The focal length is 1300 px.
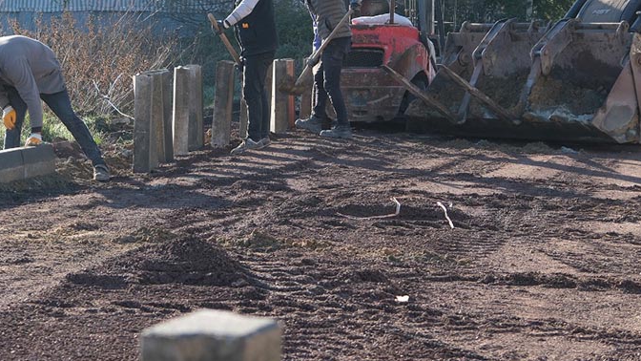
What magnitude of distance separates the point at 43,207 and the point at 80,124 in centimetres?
171

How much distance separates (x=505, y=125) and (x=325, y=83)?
208 centimetres

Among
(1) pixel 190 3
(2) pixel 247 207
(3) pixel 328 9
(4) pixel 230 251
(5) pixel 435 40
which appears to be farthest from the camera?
(1) pixel 190 3

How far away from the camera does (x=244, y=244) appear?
826cm

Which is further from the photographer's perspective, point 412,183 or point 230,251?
point 412,183

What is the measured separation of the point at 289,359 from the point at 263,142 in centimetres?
890

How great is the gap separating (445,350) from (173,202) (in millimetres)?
4816

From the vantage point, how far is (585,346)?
6163 millimetres

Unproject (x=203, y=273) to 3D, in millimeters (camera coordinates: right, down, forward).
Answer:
(-641, 511, 7141)

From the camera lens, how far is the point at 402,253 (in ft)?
26.9

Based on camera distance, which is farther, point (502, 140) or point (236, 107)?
point (236, 107)

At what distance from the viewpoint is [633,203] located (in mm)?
10943

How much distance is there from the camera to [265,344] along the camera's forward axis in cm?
249

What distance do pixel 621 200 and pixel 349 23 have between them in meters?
4.46

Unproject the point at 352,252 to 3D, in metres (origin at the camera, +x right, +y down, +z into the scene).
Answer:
(0.20, 0.45, 8.17)

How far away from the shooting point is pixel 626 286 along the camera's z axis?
760 cm

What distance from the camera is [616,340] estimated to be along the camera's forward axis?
6295mm

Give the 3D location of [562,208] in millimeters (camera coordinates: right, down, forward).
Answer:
(1922, 222, 10616)

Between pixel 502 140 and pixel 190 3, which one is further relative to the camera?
pixel 190 3

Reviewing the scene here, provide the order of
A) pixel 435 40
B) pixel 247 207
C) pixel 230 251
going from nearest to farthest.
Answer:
1. pixel 230 251
2. pixel 247 207
3. pixel 435 40

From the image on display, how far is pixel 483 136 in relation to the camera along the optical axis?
15582 millimetres

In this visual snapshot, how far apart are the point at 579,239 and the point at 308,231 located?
1.89 metres

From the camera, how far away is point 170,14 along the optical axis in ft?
93.4
